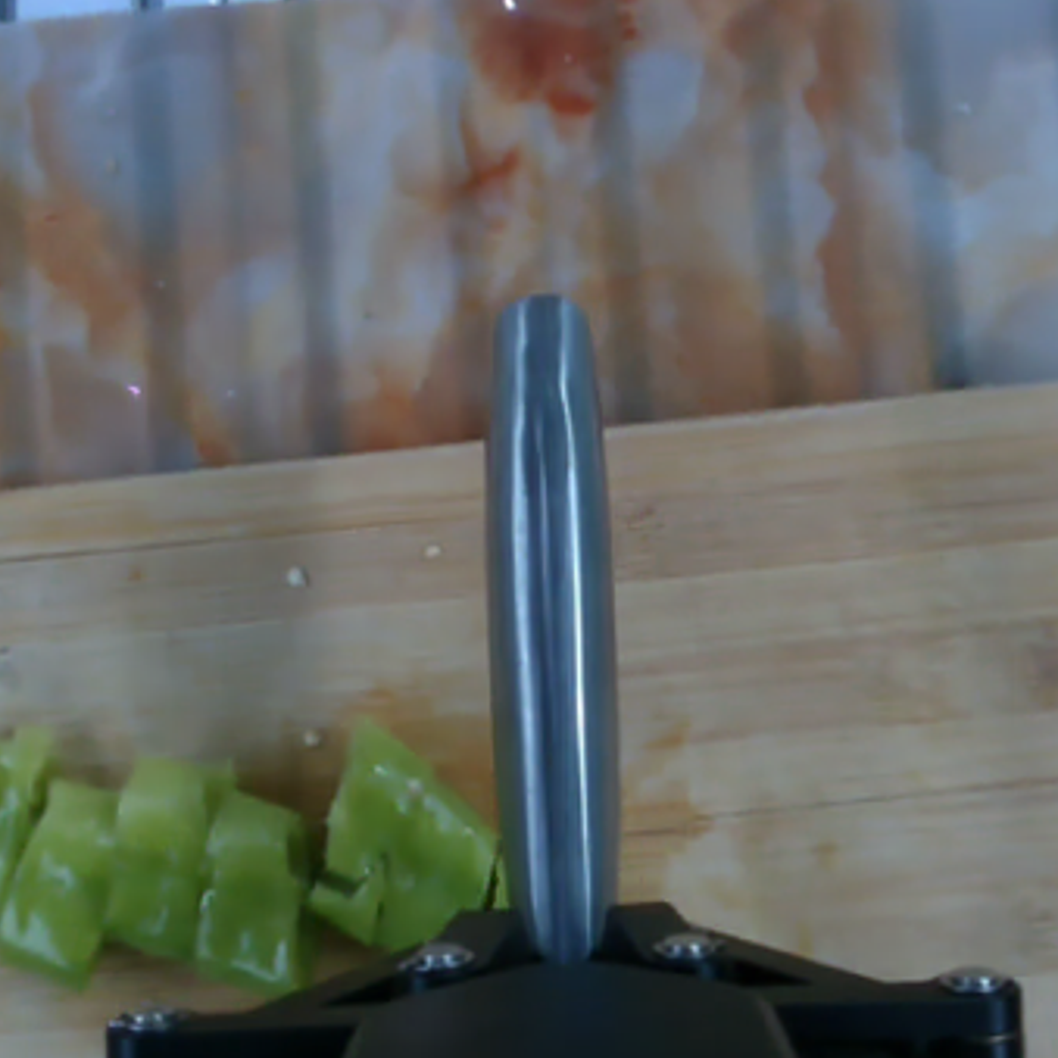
[request] If a laser pointer held at the green chili pepper located at (54, 909) put its dot on the handle located at (547, 691), in which direction across the image was it shining, right or left?
A) left B) right
[reply] B
[request] If the camera wanted to lean toward the green chili pepper located at (54, 909), which way would it lean, right or left?
A) right B) left
[reply] B
[request] A rangefinder aimed at the handle located at (547, 691) accidentally measured the green chili pepper located at (54, 909) instead. Is the resulting reading for the handle located at (547, 691) too high or too low?
A) too low B) too high
[reply] B
[request] To drag a selection box from the center of the green chili pepper located at (54, 909) to the center of the handle located at (547, 691) in top-origin pixel coordinates, would the y displacement be positive or negative?
A) negative B) positive
[reply] A
[request] Suppose someone insists the green chili pepper located at (54, 909) is not farther from the camera than the handle located at (547, 691). Are they wrong or right?
A) right B) wrong
[reply] B
[request] With y growing downward, would a filter keeping objects whose y is smaller than the y of the green chili pepper located at (54, 909) keep the handle located at (547, 691)?
A) yes B) no
[reply] A
